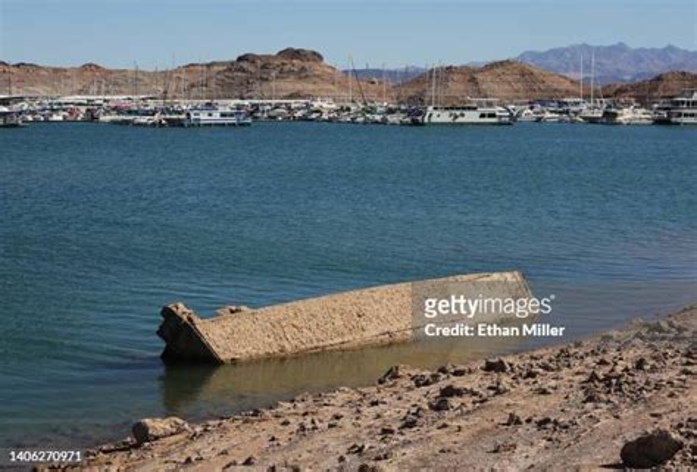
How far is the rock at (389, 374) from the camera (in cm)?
1562.1
